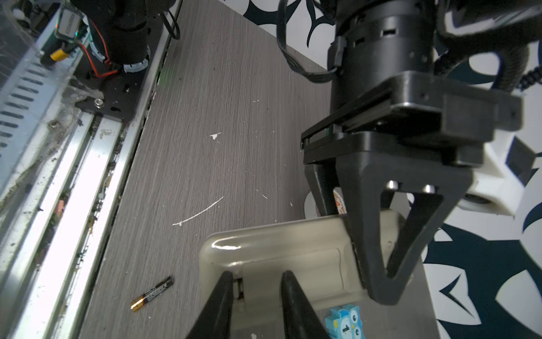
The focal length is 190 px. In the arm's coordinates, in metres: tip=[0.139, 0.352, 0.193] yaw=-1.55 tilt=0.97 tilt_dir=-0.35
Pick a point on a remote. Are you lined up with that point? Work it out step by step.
Remote: pixel (239, 288)
Spot straight below the gripper: (253, 280)
Gap right in the picture ≈ -0.005 m
Gap up in the picture ≈ -0.004 m
Picture right, in the arm's axes = (cos(yaw), sin(yaw)) = (cos(-1.55), sin(-1.55)) = (0.021, -1.000)
Picture up, in the arm's axes = (-sin(yaw), cos(yaw)) = (1.000, 0.021)
Move = gap right × picture right + gap up × picture up = -0.005 × (0.021, -1.000) + (-0.004) × (1.000, 0.021) = (-0.004, 0.005) m
Goal = tip + move = (0.139, 0.352) + (-0.004, 0.005) = (0.135, 0.357) m
Distance to move = √((-0.004)² + 0.005²) = 0.006 m
Lined up (within 0.02 m)? 0.006 < 0.02, so yes
